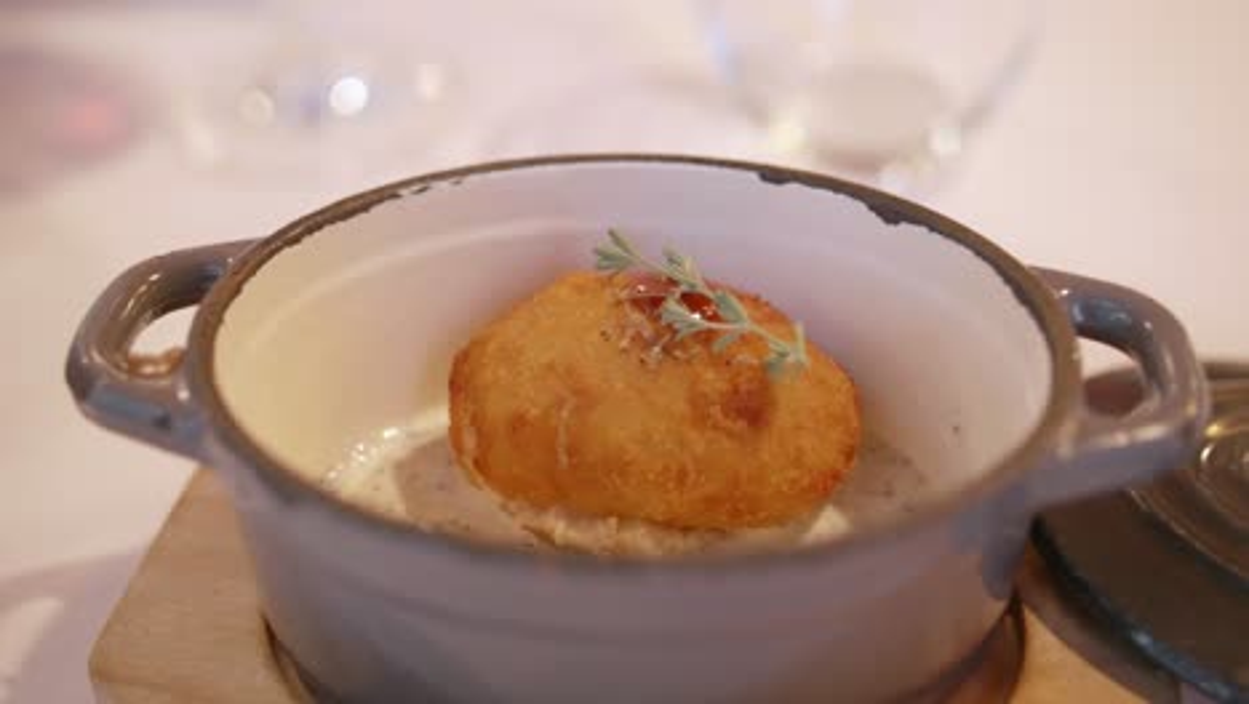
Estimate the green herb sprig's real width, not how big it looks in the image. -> 0.8 centimeters or so.
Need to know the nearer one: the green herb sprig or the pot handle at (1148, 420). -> The pot handle, by the look of it.
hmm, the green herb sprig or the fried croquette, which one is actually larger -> Larger one: the fried croquette.
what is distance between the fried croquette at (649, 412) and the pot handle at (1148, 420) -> Just about 7.1 centimeters.
